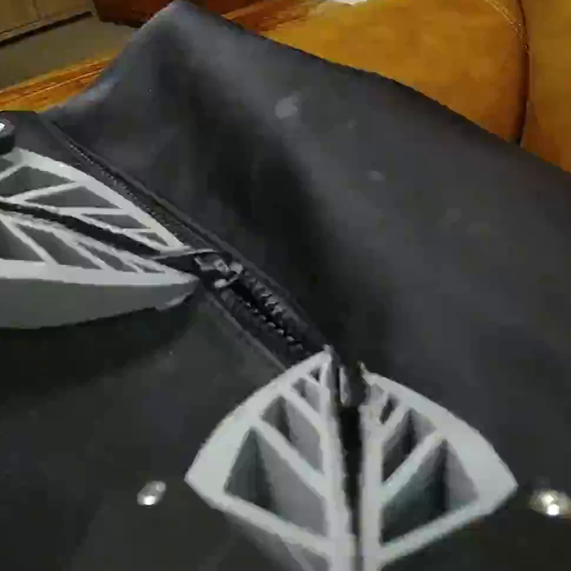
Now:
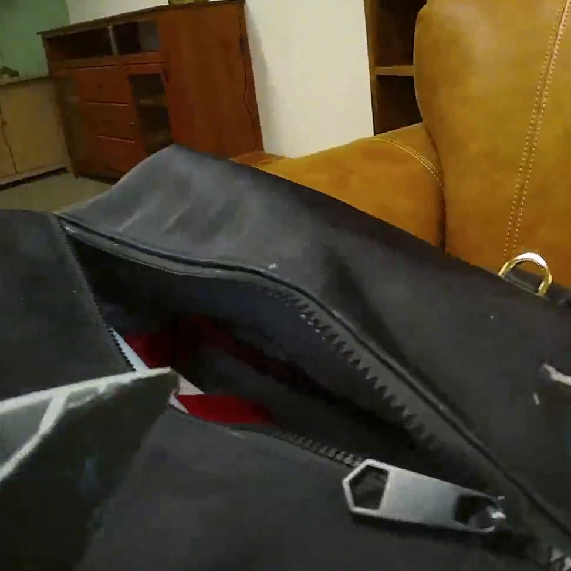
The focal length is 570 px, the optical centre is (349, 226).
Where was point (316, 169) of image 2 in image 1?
[378, 21]
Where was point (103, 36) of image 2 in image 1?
out of view
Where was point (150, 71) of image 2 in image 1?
out of view
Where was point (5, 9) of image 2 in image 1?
out of view
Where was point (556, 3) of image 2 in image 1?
out of view
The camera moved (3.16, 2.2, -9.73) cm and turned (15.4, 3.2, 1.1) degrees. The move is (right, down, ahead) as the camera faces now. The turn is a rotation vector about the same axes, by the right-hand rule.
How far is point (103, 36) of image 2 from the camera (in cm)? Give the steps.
Same point in image 1: out of view, so can't triangulate
Depth ≈ 334.5 cm
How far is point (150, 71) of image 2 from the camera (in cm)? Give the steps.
Same point in image 1: out of view, so can't triangulate
Depth ≈ 265.6 cm
